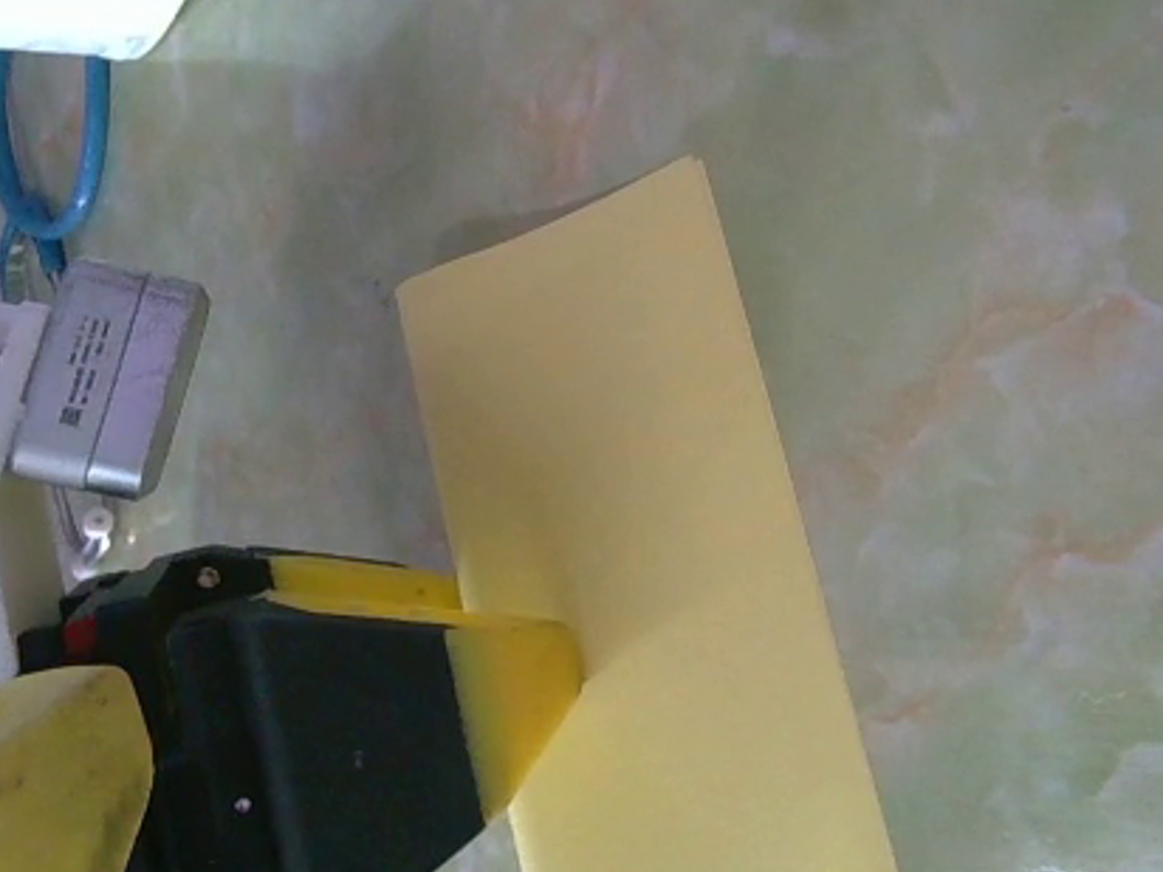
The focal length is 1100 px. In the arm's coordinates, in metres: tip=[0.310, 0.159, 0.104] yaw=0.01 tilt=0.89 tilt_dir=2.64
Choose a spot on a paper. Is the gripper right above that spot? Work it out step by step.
Paper: pixel (633, 531)
Going straight down, the gripper lands at: (1157, 504)
Gap right in the image ≈ -0.110 m
Gap up in the image ≈ -0.024 m
Image right, in the arm's axes = (cos(yaw), sin(yaw)) = (cos(0.01), sin(0.01)) = (1.000, 0.010)
Image up, in the arm's axes = (-sin(yaw), cos(yaw)) = (-0.010, 1.000)
Move = gap right × image right + gap up × image up = -0.110 × (1.000, 0.010) + (-0.024) × (-0.010, 1.000) = (-0.110, -0.025) m
New position = tip + move = (0.310, 0.159) + (-0.110, -0.025) = (0.200, 0.134) m
Distance to move = √((-0.110)² + (-0.025)²) = 0.113 m
Lined up (within 0.02 m)? 0.113 ≥ 0.02, so no
